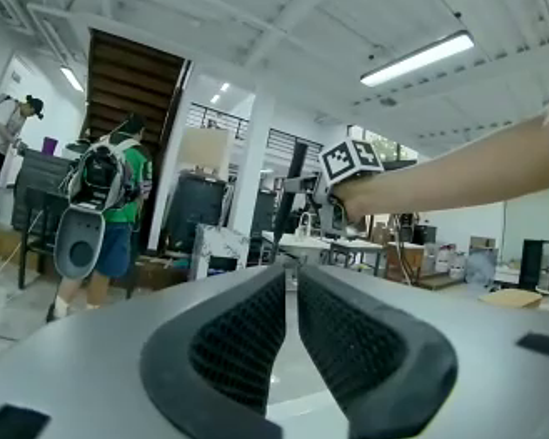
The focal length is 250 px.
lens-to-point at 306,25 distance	1.9 meters.
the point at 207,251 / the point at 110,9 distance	2.7 meters.
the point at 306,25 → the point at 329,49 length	0.5 meters.
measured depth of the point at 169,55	2.7 meters.
